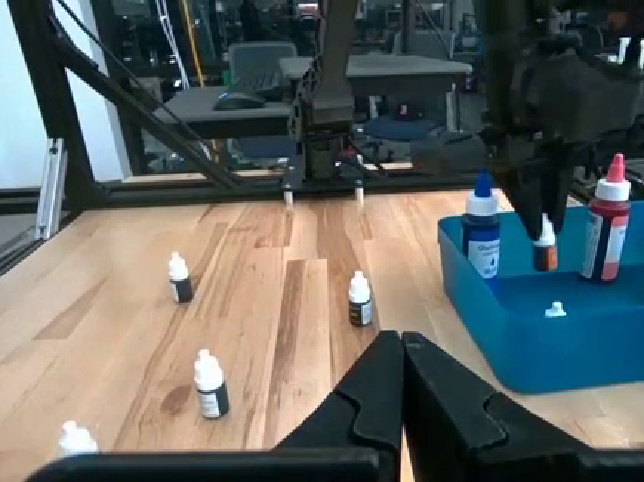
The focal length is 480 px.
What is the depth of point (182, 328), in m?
0.423
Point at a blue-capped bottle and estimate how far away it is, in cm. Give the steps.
Pixel: (480, 219)
Endpoints: (462, 227), (499, 227)
Span in the image = 499 - 462 = 37 px
Physical span ≈ 3.2 cm
Depth = focal length · physical span / span in the image = 480 · 3.2 / 37 = 41.5 cm
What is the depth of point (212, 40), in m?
3.330
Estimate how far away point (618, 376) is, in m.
0.330
